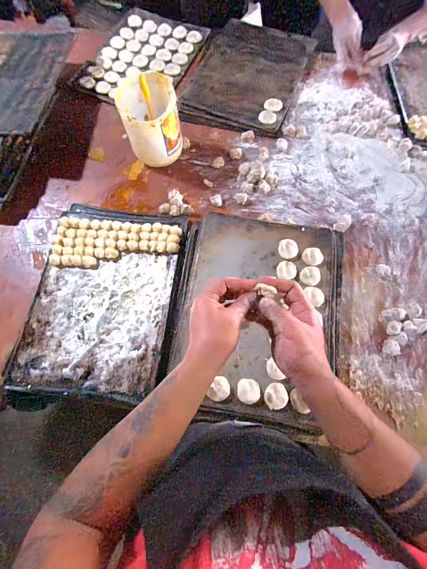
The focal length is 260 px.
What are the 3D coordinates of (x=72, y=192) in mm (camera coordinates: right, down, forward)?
(-403, -263, 733)

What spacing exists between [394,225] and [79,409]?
2.891 feet

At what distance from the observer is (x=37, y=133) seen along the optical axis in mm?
716

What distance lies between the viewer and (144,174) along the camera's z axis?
0.756 metres

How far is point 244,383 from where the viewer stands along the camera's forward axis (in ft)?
1.750

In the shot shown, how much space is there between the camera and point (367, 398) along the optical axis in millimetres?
556

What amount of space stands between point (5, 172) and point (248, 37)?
2.851 feet

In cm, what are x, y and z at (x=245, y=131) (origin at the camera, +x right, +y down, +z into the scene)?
(9.4, -45.2, 75.8)

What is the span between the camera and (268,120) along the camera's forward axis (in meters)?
0.776

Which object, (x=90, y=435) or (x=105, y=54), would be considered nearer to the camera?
(x=90, y=435)

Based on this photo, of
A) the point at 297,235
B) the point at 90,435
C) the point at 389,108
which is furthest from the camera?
the point at 389,108

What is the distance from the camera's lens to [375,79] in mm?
817

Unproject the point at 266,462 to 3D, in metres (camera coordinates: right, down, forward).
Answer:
(0.063, 0.212, 0.305)

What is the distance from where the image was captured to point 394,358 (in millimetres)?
577

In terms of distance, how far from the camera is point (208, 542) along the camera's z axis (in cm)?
20.1

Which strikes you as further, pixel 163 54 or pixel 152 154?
pixel 163 54

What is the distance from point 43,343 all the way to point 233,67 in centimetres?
97.9

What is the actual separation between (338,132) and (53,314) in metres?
0.931

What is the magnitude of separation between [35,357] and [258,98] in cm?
95.3

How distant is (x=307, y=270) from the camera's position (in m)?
0.606

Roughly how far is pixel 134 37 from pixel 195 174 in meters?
0.571

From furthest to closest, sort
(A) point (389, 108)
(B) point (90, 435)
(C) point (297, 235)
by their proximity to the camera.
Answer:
1. (A) point (389, 108)
2. (C) point (297, 235)
3. (B) point (90, 435)

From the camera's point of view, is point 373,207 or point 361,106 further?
point 361,106
